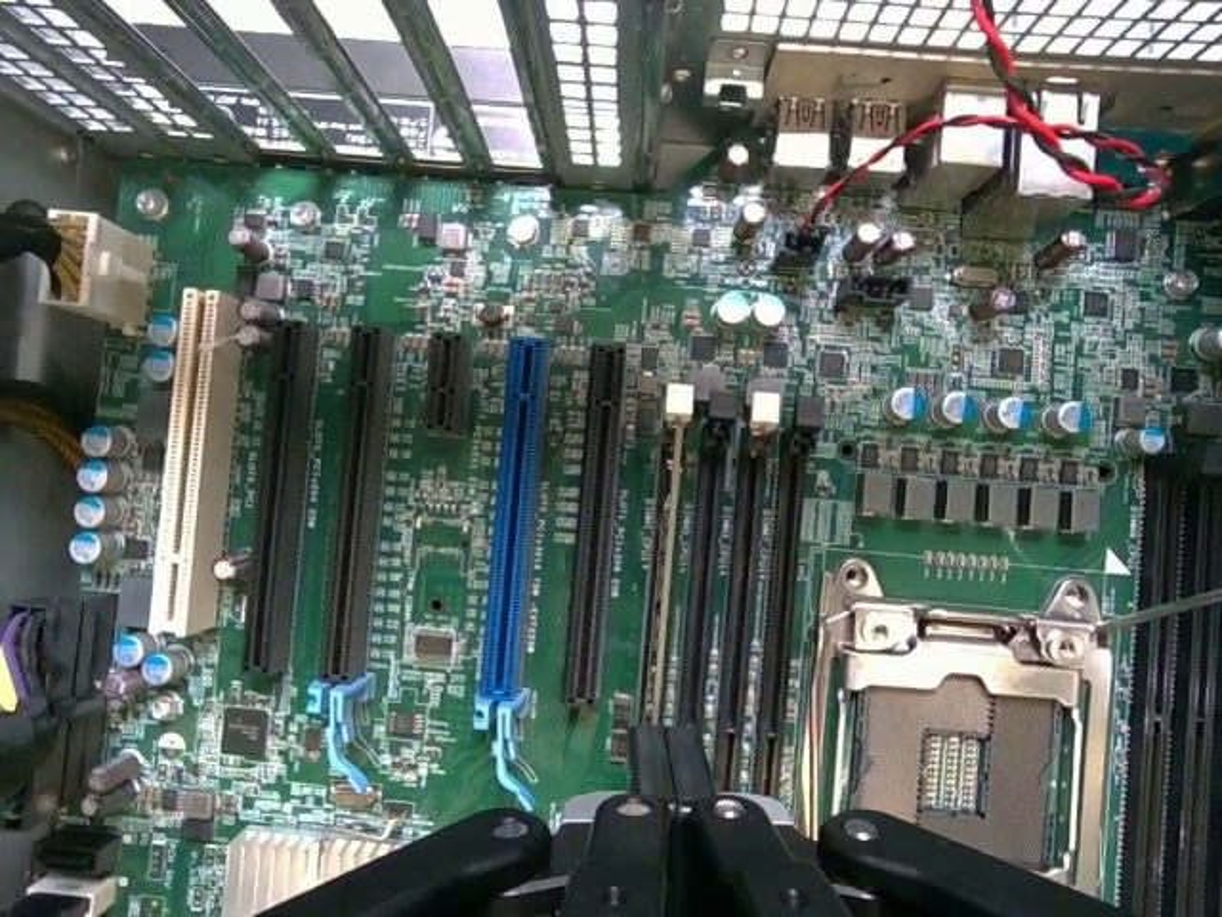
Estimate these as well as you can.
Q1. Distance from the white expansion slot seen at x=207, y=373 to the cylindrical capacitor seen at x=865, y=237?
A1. 166 millimeters

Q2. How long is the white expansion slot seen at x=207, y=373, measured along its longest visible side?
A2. 85 millimeters

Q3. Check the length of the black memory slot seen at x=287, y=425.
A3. 89 millimeters

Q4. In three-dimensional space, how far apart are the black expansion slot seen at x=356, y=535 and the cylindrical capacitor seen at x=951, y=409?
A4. 153 millimeters

